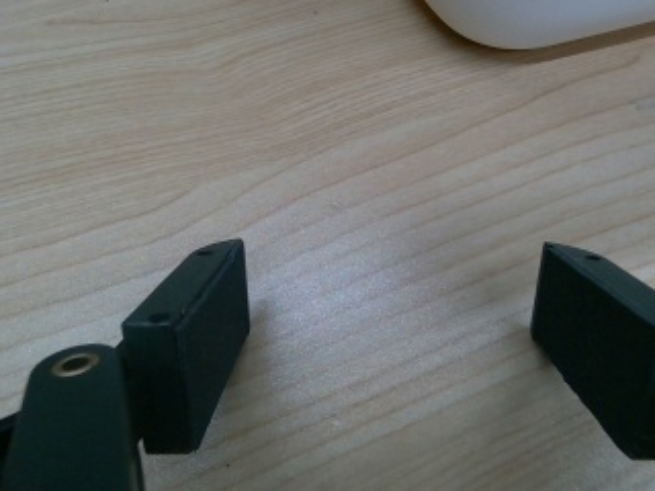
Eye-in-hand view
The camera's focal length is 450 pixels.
> Determine the distance from pixel (529, 459) to pixel (285, 93).
[a] 124 mm
[b] 68 mm
[c] 38 mm
[a]
> Hey, which is nearer the camera, pixel (529, 459) or pixel (301, 103)?
[a] pixel (301, 103)
[b] pixel (529, 459)
[b]
> Tell me the distance from the camera to pixel (1, 39).
[a] 58 mm
[b] 97 mm
[c] 162 mm
[c]
> pixel (285, 93) or pixel (52, 287) nearer to camera
[a] pixel (52, 287)
[b] pixel (285, 93)
[a]
